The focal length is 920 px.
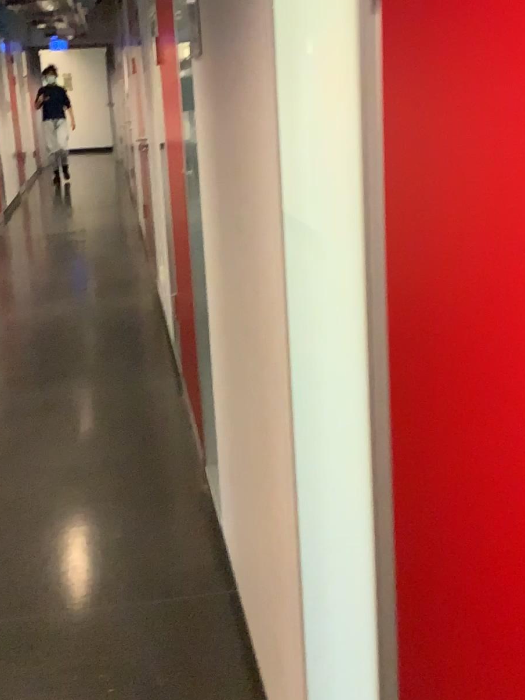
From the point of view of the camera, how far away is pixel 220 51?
5.55ft

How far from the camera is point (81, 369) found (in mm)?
4663

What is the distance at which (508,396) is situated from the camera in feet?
2.03

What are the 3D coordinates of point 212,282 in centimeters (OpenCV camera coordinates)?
(-11, -15, 205)

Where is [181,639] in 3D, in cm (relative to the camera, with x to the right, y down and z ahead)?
(-21, 75, 249)

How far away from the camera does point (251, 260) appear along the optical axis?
1769 mm

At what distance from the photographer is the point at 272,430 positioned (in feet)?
5.91

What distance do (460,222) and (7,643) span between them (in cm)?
218

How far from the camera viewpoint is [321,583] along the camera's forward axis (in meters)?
1.40

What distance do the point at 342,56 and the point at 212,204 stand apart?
38.4 inches

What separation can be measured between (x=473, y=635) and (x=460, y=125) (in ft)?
1.27

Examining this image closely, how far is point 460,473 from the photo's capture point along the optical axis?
730 mm

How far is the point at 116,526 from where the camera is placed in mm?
3105

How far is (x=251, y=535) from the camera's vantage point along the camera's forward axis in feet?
7.23

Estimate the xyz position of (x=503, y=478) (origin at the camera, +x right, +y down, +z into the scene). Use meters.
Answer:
(0.16, 0.09, 0.64)

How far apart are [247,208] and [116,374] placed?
9.80 ft
